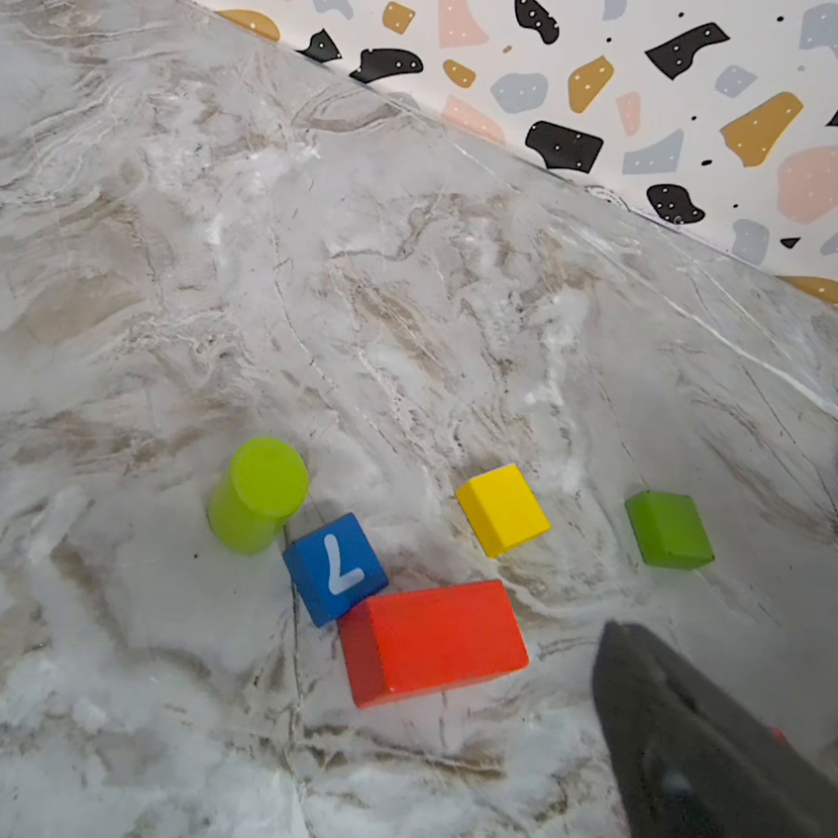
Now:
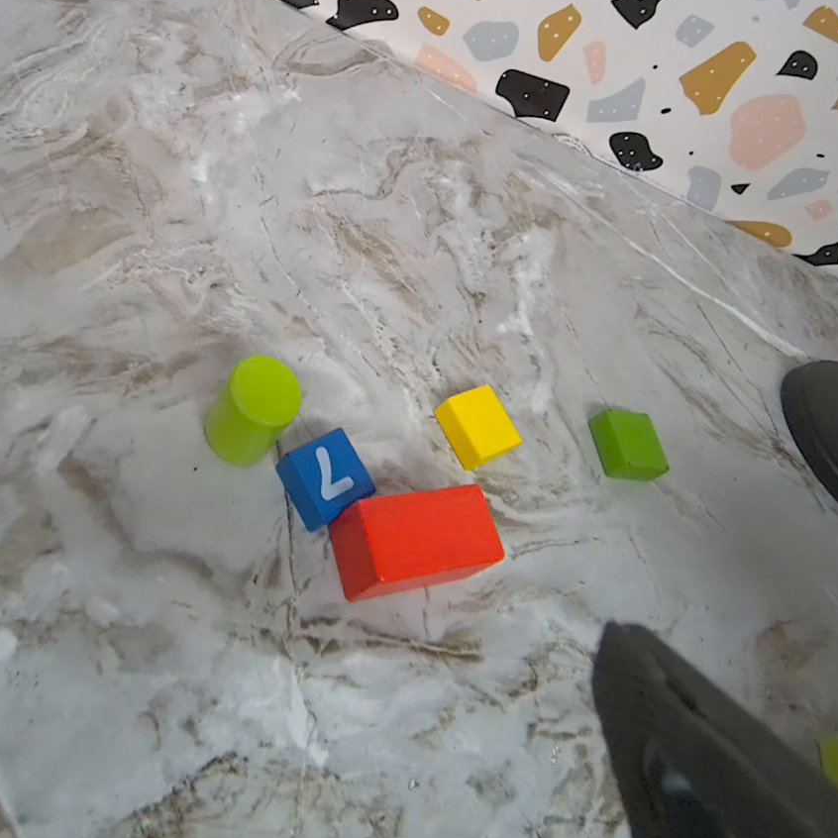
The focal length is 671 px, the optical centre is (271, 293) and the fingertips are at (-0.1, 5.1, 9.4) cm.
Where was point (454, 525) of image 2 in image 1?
[473, 625]
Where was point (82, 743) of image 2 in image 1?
out of view
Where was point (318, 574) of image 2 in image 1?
[325, 675]
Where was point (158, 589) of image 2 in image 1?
[151, 691]
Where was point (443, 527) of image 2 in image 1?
[461, 627]
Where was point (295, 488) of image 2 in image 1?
[302, 579]
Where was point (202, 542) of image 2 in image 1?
[200, 638]
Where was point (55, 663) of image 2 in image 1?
[37, 774]
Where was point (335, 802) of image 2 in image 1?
out of view
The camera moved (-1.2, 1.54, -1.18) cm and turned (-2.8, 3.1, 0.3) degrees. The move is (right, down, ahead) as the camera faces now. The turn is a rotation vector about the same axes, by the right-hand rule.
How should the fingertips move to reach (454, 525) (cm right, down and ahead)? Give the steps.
In image 1: (473, 625)
Lens distortion: small, but non-square pixels can throw off triangulation
Depth by eye ≈ 26.9 cm
Right of the camera ≈ 7.4 cm
Down from the camera ≈ 8.7 cm
Offset = (right, down, depth) - fingertips = (7.4, 8.7, 26.9) - (-0.1, 5.1, 9.4) = (7.5, 3.6, 17.5) cm
Between the fingers? no
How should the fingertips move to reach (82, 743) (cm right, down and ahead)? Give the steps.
In image 1: out of view, so can't triangulate
Depth by eye ≈ 21.4 cm
Right of the camera ≈ -6.0 cm
Down from the camera ≈ 13.4 cm
Offset = (right, down, depth) - fingertips = (-6.0, 13.4, 21.4) - (-0.1, 5.1, 9.4) = (-5.9, 8.3, 12.0) cm
Between the fingers? no
